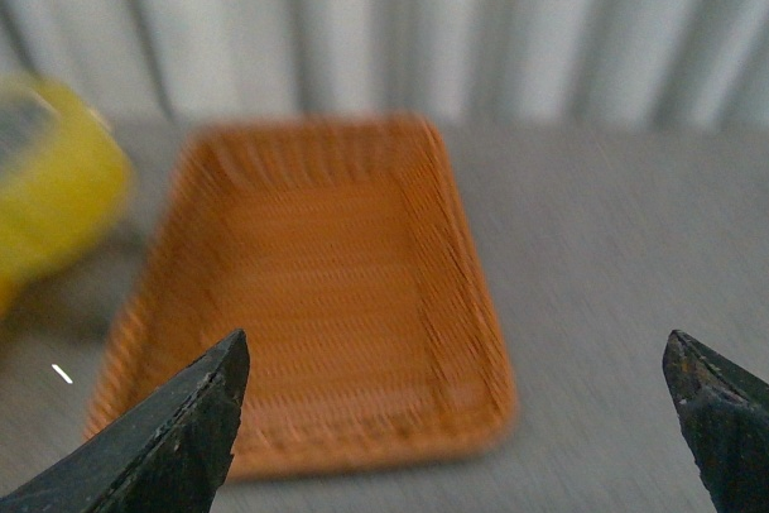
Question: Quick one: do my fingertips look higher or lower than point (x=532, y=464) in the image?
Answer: Higher

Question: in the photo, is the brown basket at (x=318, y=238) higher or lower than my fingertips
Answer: Higher

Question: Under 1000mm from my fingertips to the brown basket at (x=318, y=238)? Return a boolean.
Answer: True

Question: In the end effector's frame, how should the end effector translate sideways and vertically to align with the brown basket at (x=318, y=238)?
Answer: Left: 95mm; down: 191mm

